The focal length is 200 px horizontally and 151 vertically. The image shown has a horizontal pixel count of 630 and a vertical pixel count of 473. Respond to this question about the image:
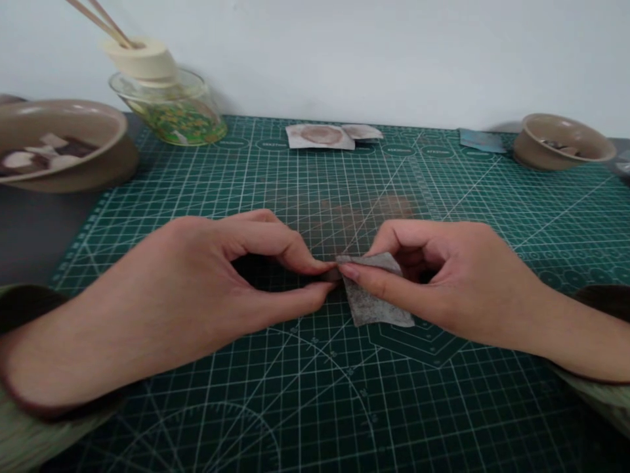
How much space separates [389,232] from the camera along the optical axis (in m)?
0.120

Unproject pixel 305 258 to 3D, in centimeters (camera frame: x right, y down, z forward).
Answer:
(-0.5, 1.8, 12.7)

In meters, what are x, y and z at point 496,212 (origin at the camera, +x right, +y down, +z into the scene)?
(0.193, -0.034, 0.188)

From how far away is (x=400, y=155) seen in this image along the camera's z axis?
233 millimetres

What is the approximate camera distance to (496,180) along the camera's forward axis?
0.695ft

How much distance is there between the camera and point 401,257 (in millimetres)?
138

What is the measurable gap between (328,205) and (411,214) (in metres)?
0.083

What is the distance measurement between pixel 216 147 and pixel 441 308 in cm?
27.8

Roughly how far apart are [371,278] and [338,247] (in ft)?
0.195

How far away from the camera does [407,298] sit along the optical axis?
0.342ft

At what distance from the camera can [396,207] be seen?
0.193m

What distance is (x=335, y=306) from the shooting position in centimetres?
14.8

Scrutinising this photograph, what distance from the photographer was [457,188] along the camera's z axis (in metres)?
0.206

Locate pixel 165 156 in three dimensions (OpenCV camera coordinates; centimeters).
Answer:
(-14.2, -10.4, 22.9)

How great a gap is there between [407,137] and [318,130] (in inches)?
4.57

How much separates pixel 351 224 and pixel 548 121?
11.90 inches

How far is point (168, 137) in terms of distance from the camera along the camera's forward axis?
225 mm

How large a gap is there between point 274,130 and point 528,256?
12.74 inches
